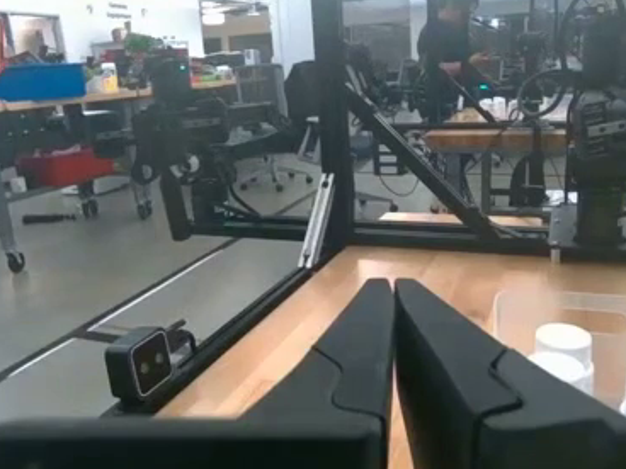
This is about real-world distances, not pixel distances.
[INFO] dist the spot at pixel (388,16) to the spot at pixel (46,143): 2.7 m
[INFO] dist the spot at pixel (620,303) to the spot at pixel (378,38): 3.9 m
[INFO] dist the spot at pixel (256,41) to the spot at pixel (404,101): 2.8 m
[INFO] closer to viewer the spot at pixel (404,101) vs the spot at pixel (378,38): the spot at pixel (404,101)
